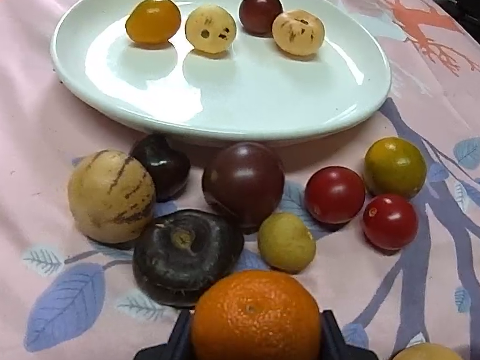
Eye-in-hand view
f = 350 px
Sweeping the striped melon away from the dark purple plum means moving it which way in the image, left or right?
left

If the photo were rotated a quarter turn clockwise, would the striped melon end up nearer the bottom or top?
top

